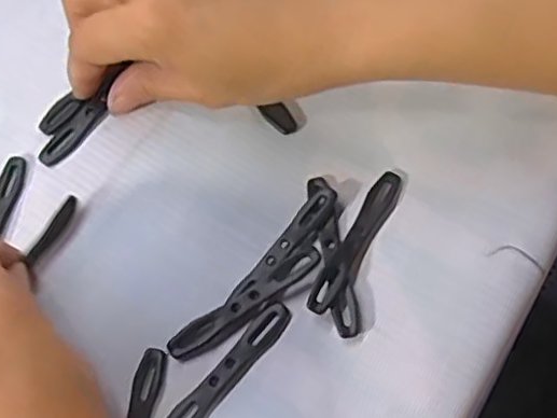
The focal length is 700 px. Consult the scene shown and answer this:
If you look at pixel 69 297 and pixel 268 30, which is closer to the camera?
pixel 268 30

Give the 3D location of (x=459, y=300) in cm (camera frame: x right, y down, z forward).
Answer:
(7.2, 3.6, 27.5)

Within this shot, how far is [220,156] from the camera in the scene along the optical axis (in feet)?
1.01

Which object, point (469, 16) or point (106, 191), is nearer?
point (469, 16)

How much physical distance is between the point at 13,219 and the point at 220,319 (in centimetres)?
10.1

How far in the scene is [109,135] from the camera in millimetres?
313

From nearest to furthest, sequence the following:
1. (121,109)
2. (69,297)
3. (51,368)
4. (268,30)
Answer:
(51,368), (268,30), (69,297), (121,109)

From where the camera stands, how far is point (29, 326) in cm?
22.5

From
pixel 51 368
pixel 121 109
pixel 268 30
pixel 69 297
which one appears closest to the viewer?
pixel 51 368

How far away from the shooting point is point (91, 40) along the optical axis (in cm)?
27.3

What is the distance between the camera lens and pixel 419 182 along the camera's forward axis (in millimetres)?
294

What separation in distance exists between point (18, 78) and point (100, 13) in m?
0.08

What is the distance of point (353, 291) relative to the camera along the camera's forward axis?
278mm

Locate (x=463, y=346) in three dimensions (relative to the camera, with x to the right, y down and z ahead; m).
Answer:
(0.072, 0.053, 0.268)

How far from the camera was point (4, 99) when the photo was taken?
0.32 metres

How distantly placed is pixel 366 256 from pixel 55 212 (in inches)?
5.25

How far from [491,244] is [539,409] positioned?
0.17m

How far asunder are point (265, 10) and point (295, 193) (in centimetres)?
8.0

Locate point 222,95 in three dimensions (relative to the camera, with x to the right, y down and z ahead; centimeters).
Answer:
(-2.2, -4.5, 27.7)

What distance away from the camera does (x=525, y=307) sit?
0.28m

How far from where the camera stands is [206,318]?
10.80 inches

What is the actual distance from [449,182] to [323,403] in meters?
0.11

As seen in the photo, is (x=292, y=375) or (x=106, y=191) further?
(x=106, y=191)
